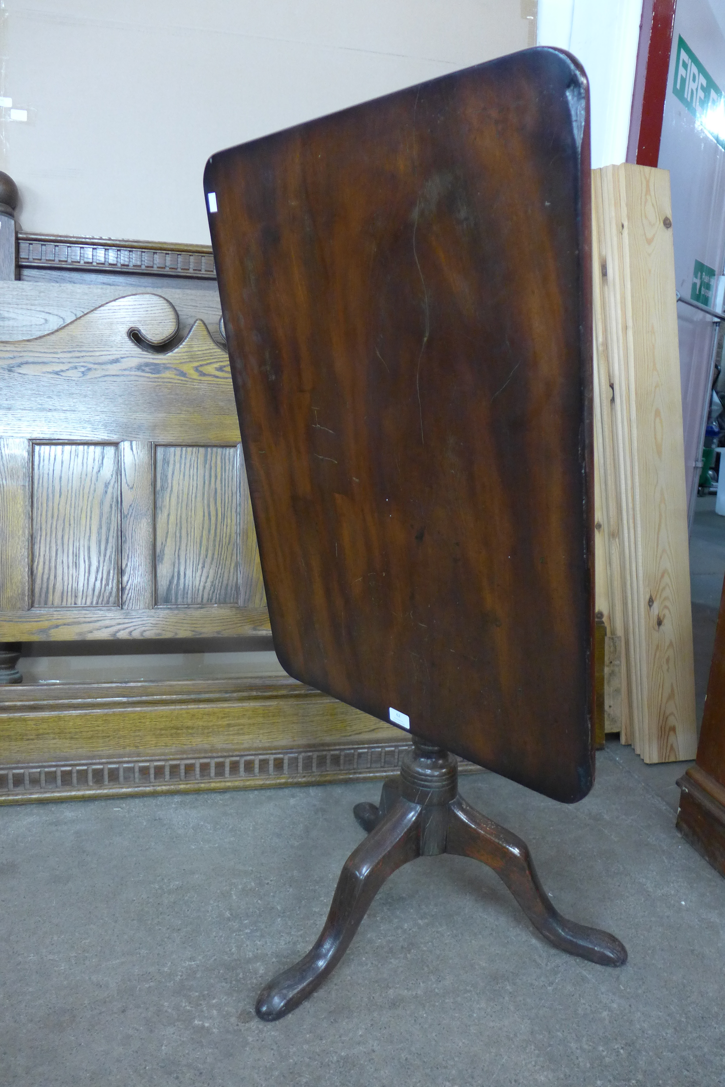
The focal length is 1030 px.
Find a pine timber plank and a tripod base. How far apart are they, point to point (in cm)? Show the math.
Pine timber plank: at (660, 465), depth ≈ 179.1 cm
Tripod base: at (406, 839), depth ≈ 125.9 cm
Difference across the image ≈ 67.9 cm
Depth difference = 179.1 - 125.9 = 53.2 cm
Total distance = √(difference across the image² + depth difference²) = √(67.9² + 53.2²) = 86.3 cm
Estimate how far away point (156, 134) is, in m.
1.836
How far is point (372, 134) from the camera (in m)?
1.012
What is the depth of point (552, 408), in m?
0.966
